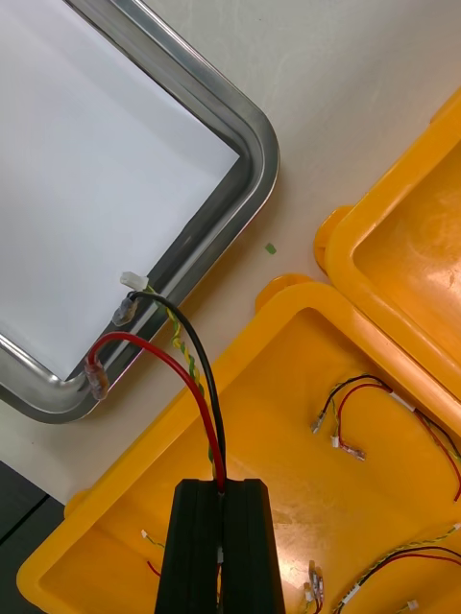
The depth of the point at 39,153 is 9.9 in.
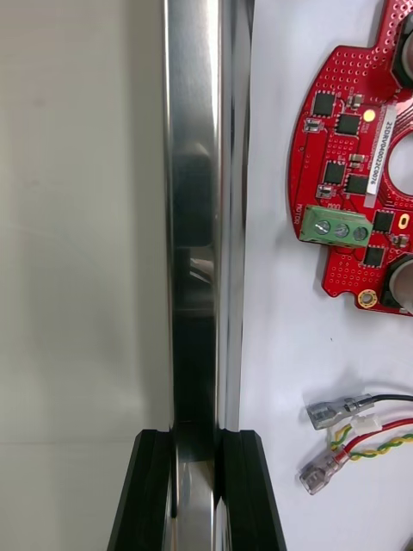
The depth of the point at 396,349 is 8.1 in.
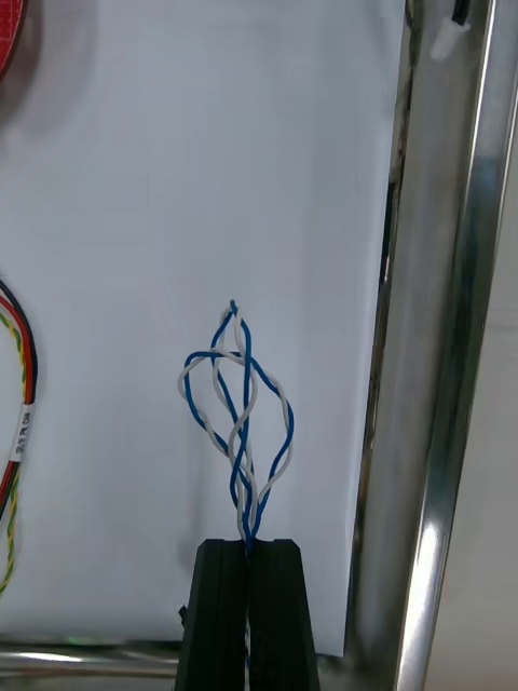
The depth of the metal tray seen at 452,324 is 4.8 in.
